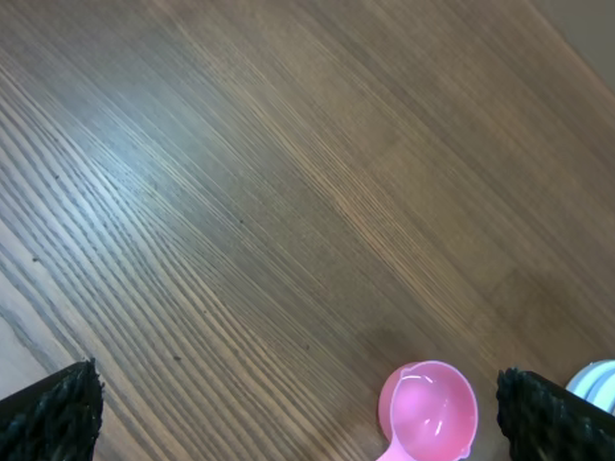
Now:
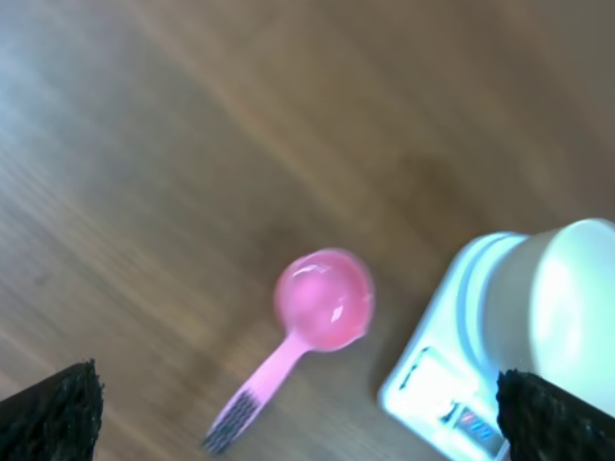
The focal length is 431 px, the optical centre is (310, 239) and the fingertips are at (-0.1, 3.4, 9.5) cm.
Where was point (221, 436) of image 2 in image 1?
out of view
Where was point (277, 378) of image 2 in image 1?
out of view
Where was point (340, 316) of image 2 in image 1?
[441, 430]
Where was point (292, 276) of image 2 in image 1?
[398, 383]
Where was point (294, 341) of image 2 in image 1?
[395, 451]
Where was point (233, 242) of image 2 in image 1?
[342, 341]
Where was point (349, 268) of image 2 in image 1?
[454, 384]
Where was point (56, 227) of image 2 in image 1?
[198, 312]
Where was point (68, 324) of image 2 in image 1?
[194, 400]
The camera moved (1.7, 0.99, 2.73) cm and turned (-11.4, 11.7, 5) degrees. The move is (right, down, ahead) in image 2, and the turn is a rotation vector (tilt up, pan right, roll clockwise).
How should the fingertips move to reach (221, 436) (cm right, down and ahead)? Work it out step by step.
Match in image 1: out of view, so can't triangulate
Depth ≈ 27.3 cm
Right of the camera = (x - centre x) · depth / focal length = (221 - 310) · 27.3 / 431 = -5.6 cm
Down from the camera = (y - centre y) · depth / focal length = (436 - 239) · 27.3 / 431 = 12.5 cm
Offset = (right, down, depth) - fingertips = (-5.6, 12.5, 27.3) - (-0.1, 3.4, 9.5) = (-5.5, 9.1, 17.8) cm
If I closed now, would that point be between the fingertips? no
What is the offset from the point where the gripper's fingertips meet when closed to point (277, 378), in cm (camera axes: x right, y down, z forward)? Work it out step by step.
Match in image 1: out of view, so can't triangulate
Depth ≈ 29.1 cm
Right of the camera = (x - centre x) · depth / focal length = (277 - 310) · 29.1 / 431 = -2.2 cm
Down from the camera = (y - centre y) · depth / focal length = (378 - 239) · 29.1 / 431 = 9.4 cm
Offset = (right, down, depth) - fingertips = (-2.2, 9.4, 29.1) - (-0.1, 3.4, 9.5) = (-2.1, 6.0, 19.6) cm
If I closed now, would that point be between the fingertips? no
